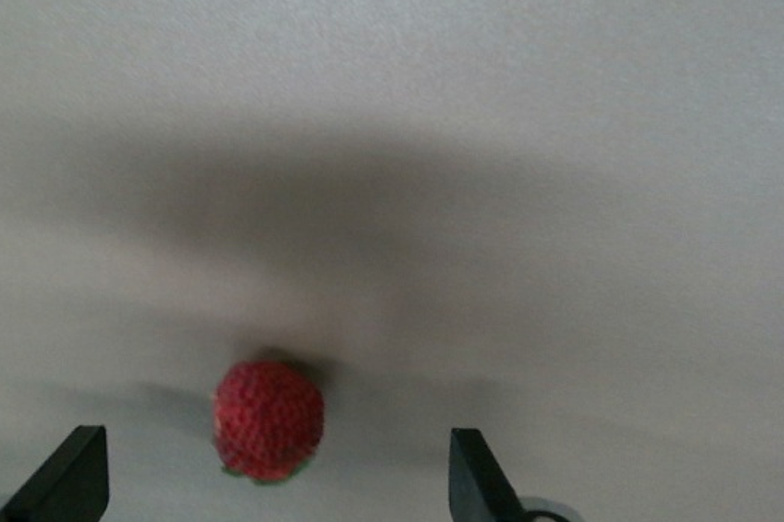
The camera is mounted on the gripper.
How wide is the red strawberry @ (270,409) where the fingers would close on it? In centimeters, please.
Roughly 2.9 centimeters

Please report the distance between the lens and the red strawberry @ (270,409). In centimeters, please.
Roughly 15.5 centimeters

